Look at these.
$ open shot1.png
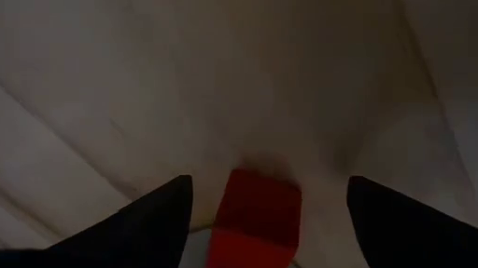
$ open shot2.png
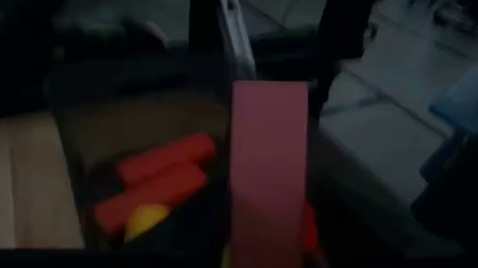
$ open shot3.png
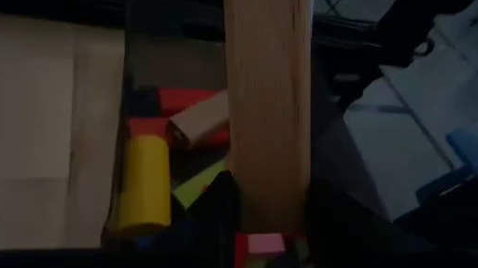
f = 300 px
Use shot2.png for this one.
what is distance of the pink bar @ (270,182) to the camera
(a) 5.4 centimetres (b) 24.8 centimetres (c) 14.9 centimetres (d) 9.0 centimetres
d
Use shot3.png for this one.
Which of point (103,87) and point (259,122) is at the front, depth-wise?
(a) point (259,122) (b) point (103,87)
a
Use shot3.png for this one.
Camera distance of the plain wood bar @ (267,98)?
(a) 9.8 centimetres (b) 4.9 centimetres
a
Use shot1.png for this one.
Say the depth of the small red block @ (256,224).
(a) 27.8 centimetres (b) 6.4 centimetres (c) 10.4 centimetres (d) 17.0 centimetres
c
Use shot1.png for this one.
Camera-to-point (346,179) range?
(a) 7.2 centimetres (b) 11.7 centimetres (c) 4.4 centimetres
b
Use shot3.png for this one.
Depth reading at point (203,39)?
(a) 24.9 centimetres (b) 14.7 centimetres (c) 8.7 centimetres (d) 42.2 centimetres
a
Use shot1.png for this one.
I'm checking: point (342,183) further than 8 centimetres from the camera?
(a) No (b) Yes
b
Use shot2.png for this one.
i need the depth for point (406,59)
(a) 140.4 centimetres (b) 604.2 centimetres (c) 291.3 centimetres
c
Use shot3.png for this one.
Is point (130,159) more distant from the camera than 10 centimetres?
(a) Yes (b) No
a
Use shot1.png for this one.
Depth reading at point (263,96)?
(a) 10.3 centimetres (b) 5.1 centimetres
a
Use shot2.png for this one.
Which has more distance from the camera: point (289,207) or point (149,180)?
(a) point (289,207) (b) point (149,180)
b
